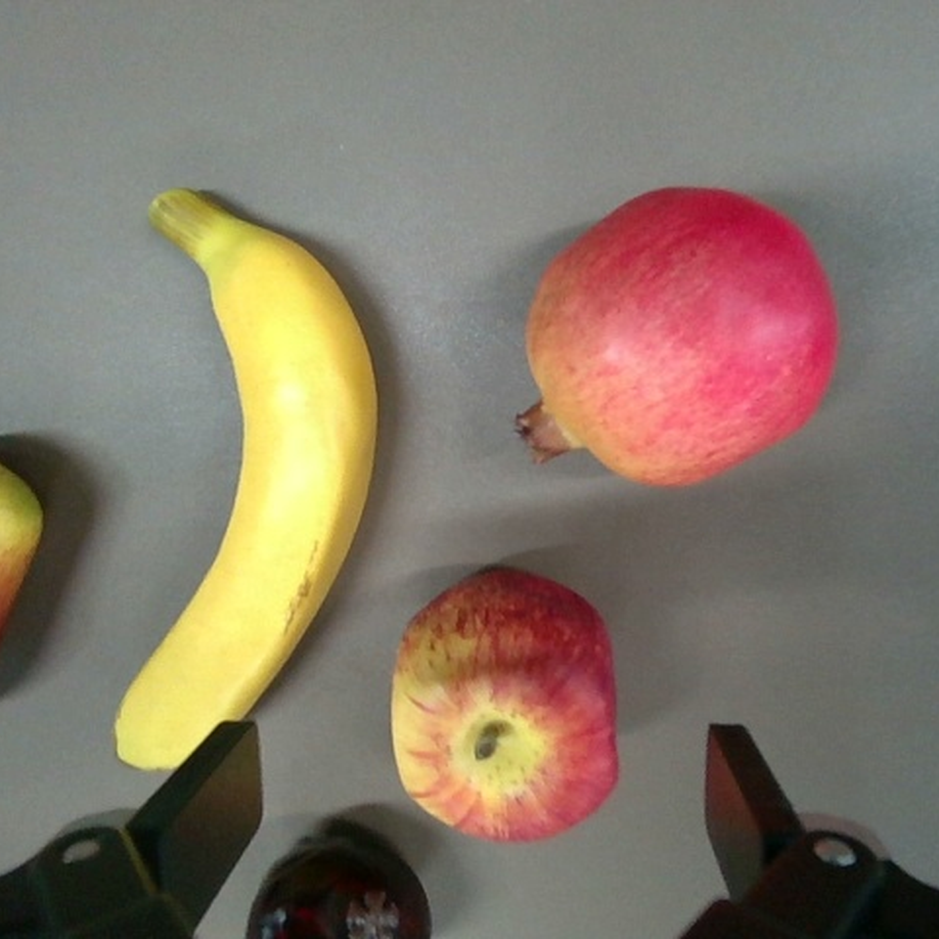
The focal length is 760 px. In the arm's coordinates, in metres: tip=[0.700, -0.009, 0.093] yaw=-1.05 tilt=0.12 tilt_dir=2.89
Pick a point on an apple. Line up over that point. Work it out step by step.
Apple: at (505, 675)
Going straight down, the gripper lands at: (502, 692)
Gap right in the picture ≈ 0.002 m
Gap up in the picture ≈ 0.005 m
Picture right, in the arm's axes = (cos(yaw), sin(yaw)) = (cos(-1.05), sin(-1.05)) = (0.498, -0.867)
Picture up, in the arm's axes = (-sin(yaw), cos(yaw)) = (0.867, 0.498)
Move = gap right × picture right + gap up × picture up = 0.002 × (0.498, -0.867) + 0.005 × (0.867, 0.498) = (0.005, 0.001) m
New position = tip + move = (0.700, -0.009) + (0.005, 0.001) = (0.705, -0.008) m
Distance to move = √(0.005² + 0.001²) = 0.005 m
Lined up to begin with (within 0.02 m)? 0.005 < 0.02, so yes
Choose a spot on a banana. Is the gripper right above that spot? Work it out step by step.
Banana: at (292, 331)
Going straight down, the gripper lands at: (502, 692)
Gap right in the picture ≈ -0.060 m
Gap up in the picture ≈ 0.094 m
Picture right, in the arm's axes = (cos(yaw), sin(yaw)) = (cos(-1.05), sin(-1.05)) = (0.498, -0.867)
Picture up, in the arm's axes = (-sin(yaw), cos(yaw)) = (0.867, 0.498)
Move = gap right × picture right + gap up × picture up = -0.060 × (0.498, -0.867) + 0.094 × (0.867, 0.498) = (0.052, 0.099) m
New position = tip + move = (0.700, -0.009) + (0.052, 0.099) = (0.752, 0.090) m
Distance to move = √(0.052² + 0.099²) = 0.112 m
Lined up (within 0.02 m)? 0.112 ≥ 0.02, so no
